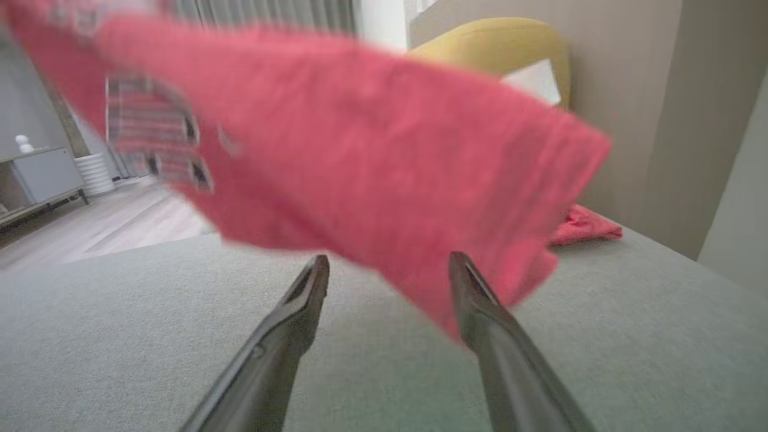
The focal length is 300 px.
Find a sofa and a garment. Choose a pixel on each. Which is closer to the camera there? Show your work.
Sofa: pixel (119, 335), depth ≈ 27.3 cm
Garment: pixel (585, 225), depth ≈ 32.9 cm
Comparison: 27.3 < 32.9
Answer: sofa
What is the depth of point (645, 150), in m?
0.54
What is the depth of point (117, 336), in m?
0.27
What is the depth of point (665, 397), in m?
0.19
